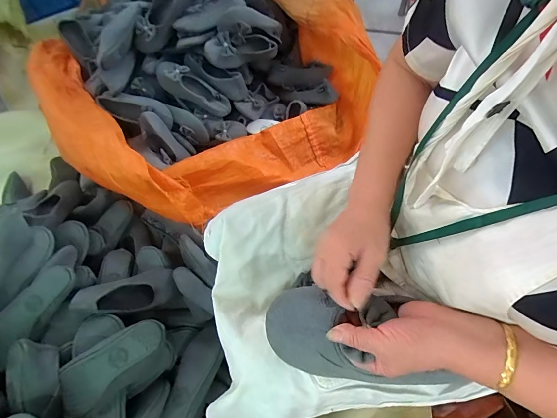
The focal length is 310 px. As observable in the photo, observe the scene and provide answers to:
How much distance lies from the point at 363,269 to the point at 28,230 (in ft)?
2.558

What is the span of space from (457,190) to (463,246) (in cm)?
4.8

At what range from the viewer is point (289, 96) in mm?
1135

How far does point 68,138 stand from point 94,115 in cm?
16.3

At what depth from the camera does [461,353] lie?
0.941 ft

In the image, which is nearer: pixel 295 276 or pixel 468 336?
pixel 468 336

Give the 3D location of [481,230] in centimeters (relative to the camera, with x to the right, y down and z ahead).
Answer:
(15.7, 1.7, 24.1)

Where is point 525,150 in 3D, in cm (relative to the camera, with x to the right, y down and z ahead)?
(17.1, -4.0, 21.6)

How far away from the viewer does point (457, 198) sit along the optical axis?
264mm

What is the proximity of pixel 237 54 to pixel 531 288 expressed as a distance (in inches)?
38.38

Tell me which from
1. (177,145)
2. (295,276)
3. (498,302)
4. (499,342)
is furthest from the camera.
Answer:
(177,145)

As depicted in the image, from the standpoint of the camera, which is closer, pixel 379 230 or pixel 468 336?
pixel 468 336

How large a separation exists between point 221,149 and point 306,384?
68.7 cm

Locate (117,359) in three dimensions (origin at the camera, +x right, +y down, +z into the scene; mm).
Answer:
(-300, 280, 583)

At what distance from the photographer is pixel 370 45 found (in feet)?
3.107

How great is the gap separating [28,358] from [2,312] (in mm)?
150

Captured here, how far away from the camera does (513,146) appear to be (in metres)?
0.221

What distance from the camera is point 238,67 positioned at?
3.309 ft

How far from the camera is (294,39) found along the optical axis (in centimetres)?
121.1

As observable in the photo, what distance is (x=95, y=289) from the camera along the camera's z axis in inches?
26.09

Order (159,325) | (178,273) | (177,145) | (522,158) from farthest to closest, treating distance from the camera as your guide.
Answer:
(177,145), (178,273), (159,325), (522,158)

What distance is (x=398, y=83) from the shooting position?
39.7 cm

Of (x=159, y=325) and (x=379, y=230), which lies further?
(x=159, y=325)
